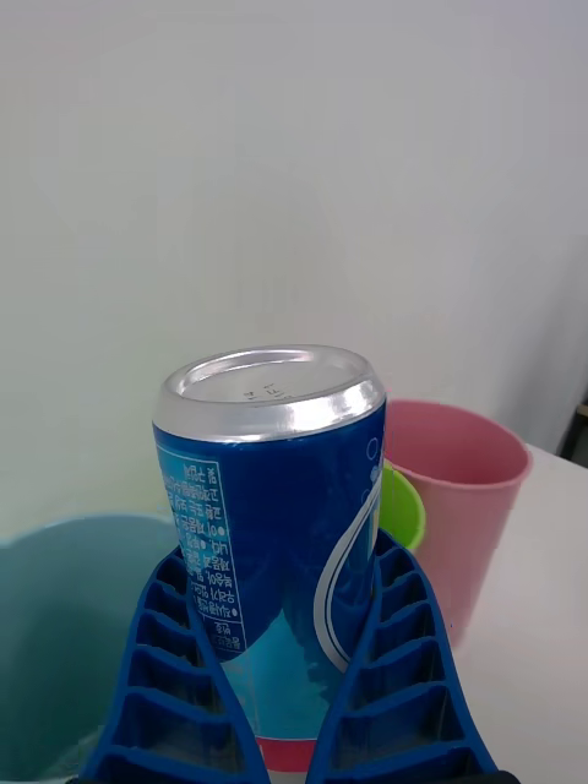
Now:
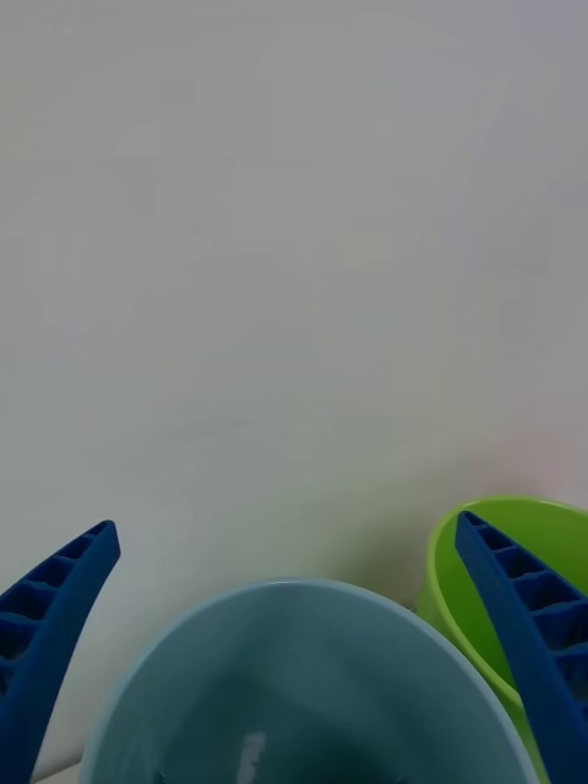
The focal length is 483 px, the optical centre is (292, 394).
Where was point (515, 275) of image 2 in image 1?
[271, 277]
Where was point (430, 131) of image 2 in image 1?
[171, 176]
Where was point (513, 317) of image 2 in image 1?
[280, 310]
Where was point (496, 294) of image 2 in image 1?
[259, 293]
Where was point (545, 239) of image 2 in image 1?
[290, 249]
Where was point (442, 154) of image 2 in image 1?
[185, 192]
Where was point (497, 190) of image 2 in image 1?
[239, 215]
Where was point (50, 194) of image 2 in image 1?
out of view
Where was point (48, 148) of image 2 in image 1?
out of view
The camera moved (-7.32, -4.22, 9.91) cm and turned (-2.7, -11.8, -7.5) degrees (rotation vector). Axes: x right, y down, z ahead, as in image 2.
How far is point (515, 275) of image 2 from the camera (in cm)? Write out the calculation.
Match in image 1: (271, 277)
Lens distortion: small
Corrected for the turn = (271, 277) rotated by (2.7, 11.8, 7.5) degrees = (389, 255)
Disparity in x = 389 - 515 = -126 px
Pixels from centre = 389 - 292 = 97 px
Depth = (focal length * move right - pixels from centre * move ahead) / disparity = (483 * (-7.32) - 97 * 9.91) / (-126) = (-3535.56 - 961.27) / (-126) = -4496.83 / (-126) = 35.7 cm
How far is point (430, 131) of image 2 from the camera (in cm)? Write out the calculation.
Match in image 1: (171, 176)
Lens distortion: small
Corrected for the turn = (171, 176) rotated by (2.7, 11.8, 7.5) degrees = (302, 146)
Disparity in x = 302 - 430 = -128 px
Pixels from centre = 302 - 292 = 10 px
Depth = (focal length * move right - pixels from centre * move ahead) / disparity = (483 * (-7.32) - 10 * 9.91) / (-128) = (-3535.56 - 99.1) / (-128) = -3634.66 / (-128) = 28.4 cm
